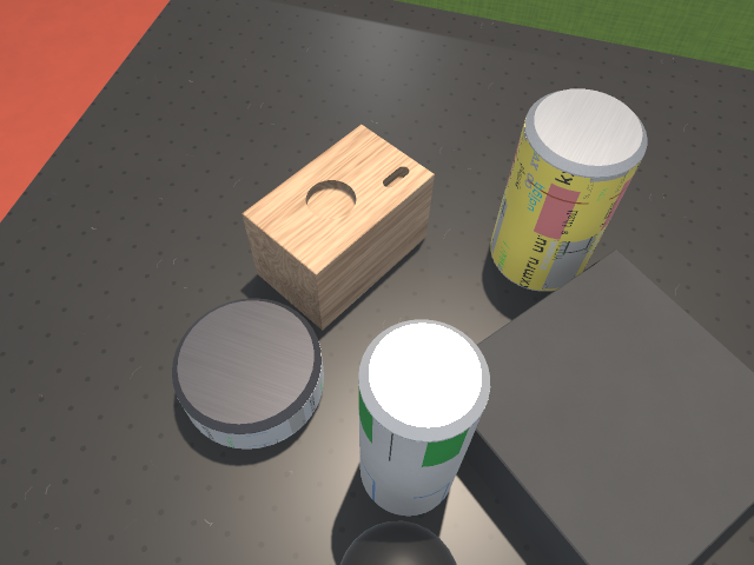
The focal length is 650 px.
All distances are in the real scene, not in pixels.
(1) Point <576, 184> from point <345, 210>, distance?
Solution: 136 mm
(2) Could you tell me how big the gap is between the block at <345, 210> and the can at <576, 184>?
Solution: 45 mm
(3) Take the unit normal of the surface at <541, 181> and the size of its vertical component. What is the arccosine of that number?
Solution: 90°
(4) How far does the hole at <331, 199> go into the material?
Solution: 7 mm
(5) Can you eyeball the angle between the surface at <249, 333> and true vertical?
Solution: 90°
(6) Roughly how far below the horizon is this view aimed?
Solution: 58°
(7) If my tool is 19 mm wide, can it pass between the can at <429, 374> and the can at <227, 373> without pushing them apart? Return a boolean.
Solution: True
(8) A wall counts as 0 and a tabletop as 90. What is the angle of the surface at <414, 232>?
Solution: 0°
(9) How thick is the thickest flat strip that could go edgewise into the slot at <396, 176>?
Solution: 8 mm
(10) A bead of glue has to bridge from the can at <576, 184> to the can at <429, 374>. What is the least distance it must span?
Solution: 119 mm
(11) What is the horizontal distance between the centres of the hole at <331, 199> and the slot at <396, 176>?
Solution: 44 mm
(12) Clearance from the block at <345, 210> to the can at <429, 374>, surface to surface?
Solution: 77 mm
